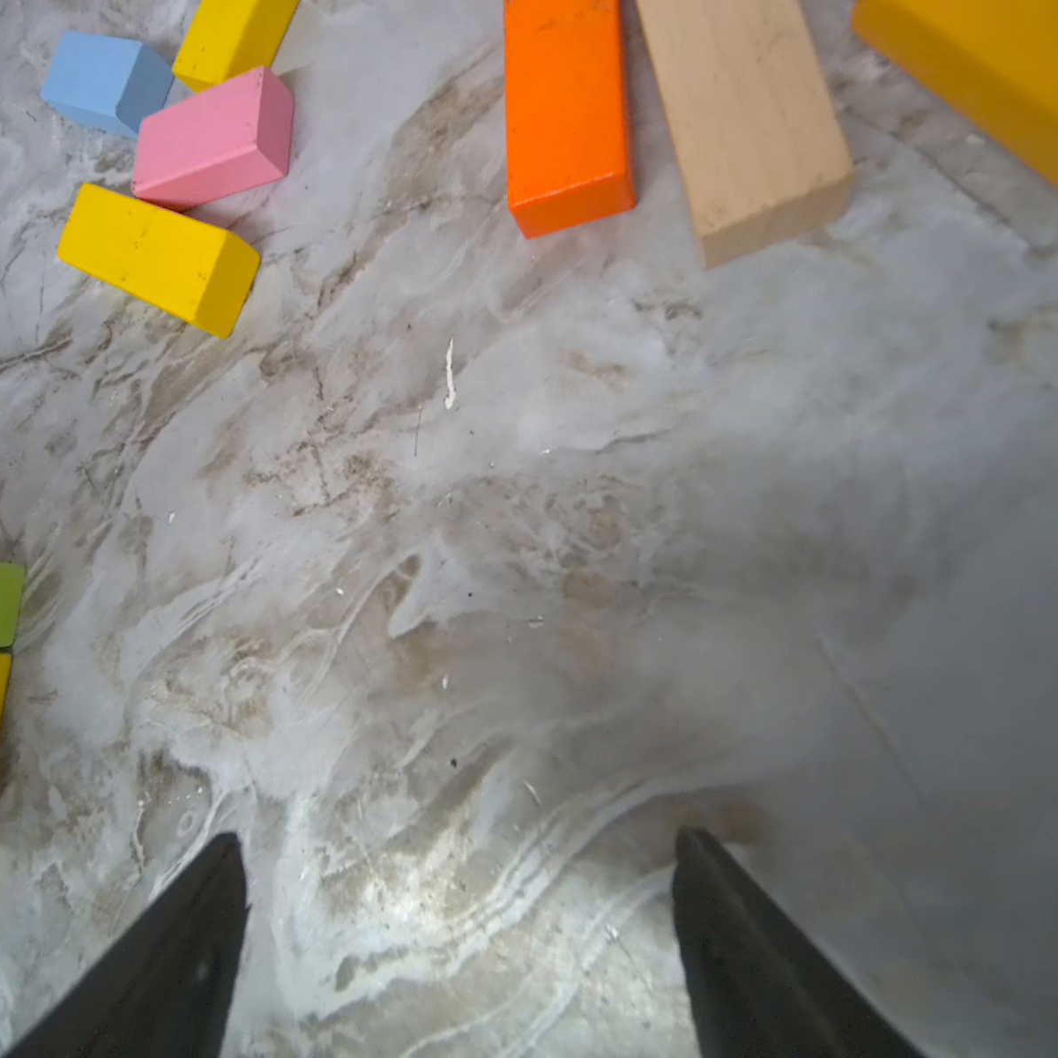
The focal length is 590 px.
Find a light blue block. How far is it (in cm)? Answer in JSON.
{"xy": [107, 82], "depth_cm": 23.0}
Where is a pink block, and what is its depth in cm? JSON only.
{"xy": [212, 145], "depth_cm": 19.6}
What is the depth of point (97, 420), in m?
0.229
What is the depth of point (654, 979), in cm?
12.3
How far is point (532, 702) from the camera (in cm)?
14.2
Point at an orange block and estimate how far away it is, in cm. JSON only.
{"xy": [565, 82], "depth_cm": 14.4}
